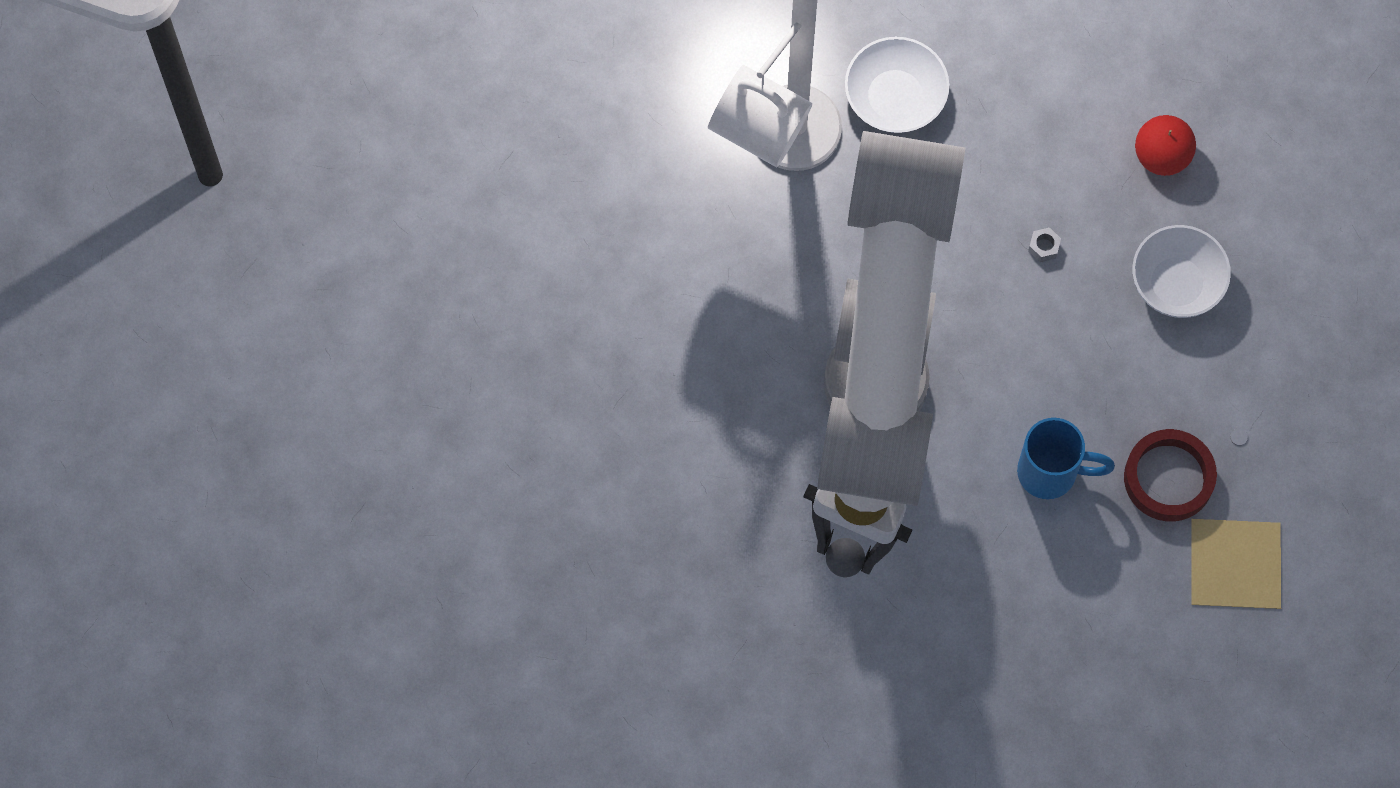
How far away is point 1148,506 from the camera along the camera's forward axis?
3.75 m

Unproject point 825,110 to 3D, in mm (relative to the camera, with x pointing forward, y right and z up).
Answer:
(3909, 143, 322)

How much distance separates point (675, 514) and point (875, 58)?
1.917ft

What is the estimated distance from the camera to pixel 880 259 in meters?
3.14

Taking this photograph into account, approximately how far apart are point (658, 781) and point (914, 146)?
872 millimetres

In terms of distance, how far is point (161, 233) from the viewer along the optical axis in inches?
152.50

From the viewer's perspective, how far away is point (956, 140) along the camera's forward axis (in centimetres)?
391.2

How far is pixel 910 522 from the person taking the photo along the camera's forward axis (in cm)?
376.7

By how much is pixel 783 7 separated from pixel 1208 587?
83.0cm

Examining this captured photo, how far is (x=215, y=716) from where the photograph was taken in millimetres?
3695

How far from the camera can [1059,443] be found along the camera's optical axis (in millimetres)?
3779

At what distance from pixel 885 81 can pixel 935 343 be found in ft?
1.05

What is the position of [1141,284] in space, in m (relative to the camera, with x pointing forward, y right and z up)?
(3.838, 0.492, 0.122)

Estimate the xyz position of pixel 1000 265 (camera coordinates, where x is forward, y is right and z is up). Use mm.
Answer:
(3864, 337, 144)

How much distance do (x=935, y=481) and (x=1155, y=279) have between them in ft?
1.13

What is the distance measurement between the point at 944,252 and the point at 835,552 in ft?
1.77

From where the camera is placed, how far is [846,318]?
3596 millimetres

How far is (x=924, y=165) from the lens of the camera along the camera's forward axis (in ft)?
10.22
